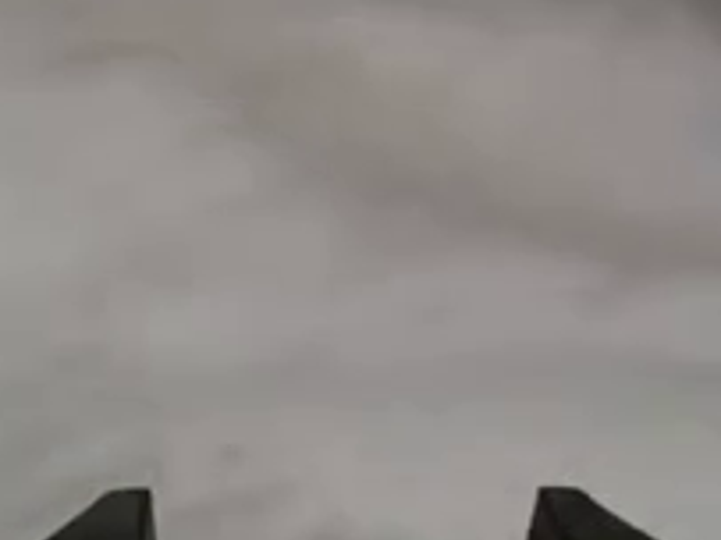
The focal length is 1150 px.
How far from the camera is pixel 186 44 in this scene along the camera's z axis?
8.94 inches

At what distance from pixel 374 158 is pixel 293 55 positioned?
2.6 cm

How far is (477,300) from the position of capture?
23.5cm

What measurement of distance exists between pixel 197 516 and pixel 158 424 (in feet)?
0.065

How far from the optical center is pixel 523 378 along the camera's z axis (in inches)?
9.30

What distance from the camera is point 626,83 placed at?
0.798 ft

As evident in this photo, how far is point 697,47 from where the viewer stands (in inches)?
9.69

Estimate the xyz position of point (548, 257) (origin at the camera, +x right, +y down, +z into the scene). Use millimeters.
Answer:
(37, -2, 238)

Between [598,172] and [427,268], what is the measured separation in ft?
0.132

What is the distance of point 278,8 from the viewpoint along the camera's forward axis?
23.1cm

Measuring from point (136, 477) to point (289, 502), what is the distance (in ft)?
0.101

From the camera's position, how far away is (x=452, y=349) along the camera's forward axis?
0.767ft

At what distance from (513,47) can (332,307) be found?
0.064 metres

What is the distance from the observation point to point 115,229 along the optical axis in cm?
22.3

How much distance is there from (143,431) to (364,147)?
0.071 metres

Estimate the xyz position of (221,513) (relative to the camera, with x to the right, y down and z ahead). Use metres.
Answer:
(-0.028, 0.048, 0.223)

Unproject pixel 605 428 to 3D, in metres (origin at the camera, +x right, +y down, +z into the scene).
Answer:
(0.049, 0.033, 0.239)

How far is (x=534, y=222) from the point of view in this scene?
23.8 cm
